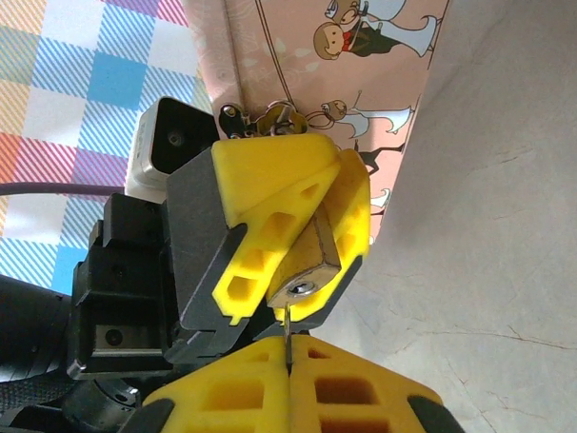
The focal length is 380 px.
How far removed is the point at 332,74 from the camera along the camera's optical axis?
13.7cm

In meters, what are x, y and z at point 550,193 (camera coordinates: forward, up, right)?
(0.154, 0.009, 0.108)

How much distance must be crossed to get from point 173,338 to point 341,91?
0.107 m

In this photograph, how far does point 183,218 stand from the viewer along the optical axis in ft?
0.411

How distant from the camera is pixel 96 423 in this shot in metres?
0.186

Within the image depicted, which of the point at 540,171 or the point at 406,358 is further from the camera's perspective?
the point at 406,358

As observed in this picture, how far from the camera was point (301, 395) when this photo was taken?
0.065 meters

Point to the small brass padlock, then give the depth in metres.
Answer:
(316, 259), 0.110 metres

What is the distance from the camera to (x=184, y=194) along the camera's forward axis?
5.08 inches

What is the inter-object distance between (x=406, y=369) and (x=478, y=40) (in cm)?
19.5

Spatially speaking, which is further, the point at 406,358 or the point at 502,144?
the point at 406,358

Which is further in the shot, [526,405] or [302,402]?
[526,405]

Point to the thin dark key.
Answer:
[287,328]

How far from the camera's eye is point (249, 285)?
0.120m

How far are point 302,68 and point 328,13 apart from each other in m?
0.020

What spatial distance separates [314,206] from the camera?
114 mm

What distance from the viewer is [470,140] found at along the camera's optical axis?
0.669ft

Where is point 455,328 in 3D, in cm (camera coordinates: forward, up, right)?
(19.1, -5.7, 8.5)

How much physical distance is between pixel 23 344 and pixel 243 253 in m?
0.123
